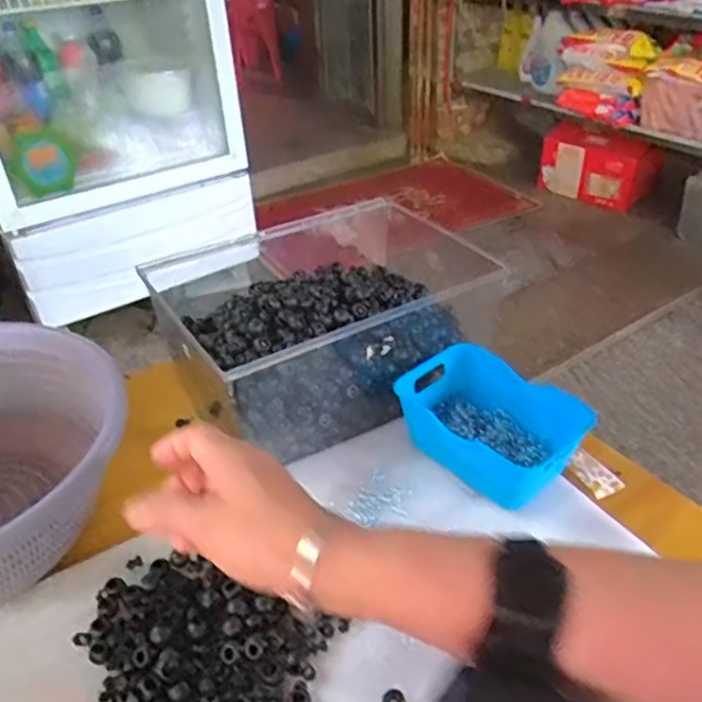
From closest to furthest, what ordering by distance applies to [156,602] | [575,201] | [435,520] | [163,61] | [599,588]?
[599,588], [156,602], [435,520], [163,61], [575,201]

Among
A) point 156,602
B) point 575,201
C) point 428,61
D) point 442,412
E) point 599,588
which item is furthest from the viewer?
point 428,61

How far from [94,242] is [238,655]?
4.249 ft

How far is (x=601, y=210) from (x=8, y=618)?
2.235 metres

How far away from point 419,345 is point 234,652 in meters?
0.315

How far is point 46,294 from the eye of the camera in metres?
1.485

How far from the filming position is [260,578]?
1.026 feet

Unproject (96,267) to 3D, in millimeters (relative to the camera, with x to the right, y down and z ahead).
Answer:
(-601, -197, 1535)

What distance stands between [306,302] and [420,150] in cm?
240.6

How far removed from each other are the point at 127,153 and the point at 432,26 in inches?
62.65

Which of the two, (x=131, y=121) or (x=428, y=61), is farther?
(x=428, y=61)

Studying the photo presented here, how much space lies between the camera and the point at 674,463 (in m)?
1.273

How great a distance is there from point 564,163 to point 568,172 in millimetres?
39

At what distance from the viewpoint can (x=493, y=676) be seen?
0.289m

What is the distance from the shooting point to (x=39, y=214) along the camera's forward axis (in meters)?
1.426

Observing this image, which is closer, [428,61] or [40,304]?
[40,304]

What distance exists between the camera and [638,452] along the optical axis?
1.317 m

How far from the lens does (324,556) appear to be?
309 millimetres

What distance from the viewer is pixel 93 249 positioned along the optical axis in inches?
59.95

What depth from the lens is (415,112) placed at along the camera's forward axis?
277.2cm

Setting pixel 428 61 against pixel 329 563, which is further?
pixel 428 61

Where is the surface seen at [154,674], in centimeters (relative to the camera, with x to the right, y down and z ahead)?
(-12.2, 20.1, 40.6)

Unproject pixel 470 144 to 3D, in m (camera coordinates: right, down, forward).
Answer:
(0.515, -0.889, 2.800)
